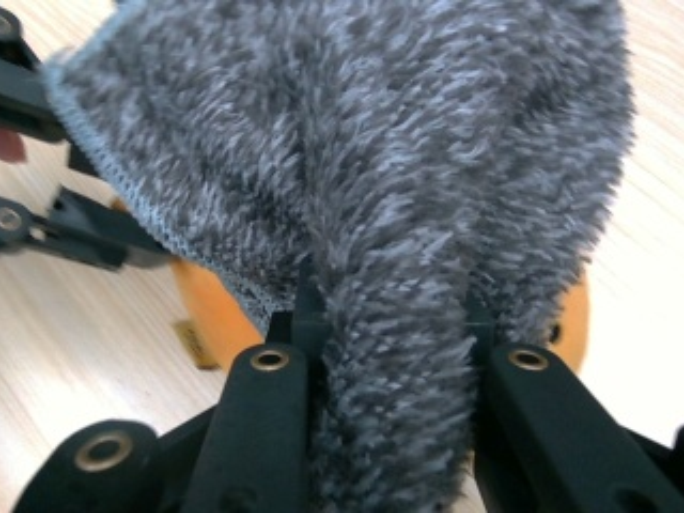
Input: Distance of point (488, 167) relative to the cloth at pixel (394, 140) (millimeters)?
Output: Close to 16 mm.
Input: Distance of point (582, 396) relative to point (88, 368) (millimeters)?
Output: Close to 195 mm.
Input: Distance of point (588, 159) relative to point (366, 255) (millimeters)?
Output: Close to 52 mm.
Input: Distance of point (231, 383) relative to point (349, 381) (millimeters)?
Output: Close to 18 mm.
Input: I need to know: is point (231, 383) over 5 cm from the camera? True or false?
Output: True
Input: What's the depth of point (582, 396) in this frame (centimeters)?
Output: Around 6.5 cm.
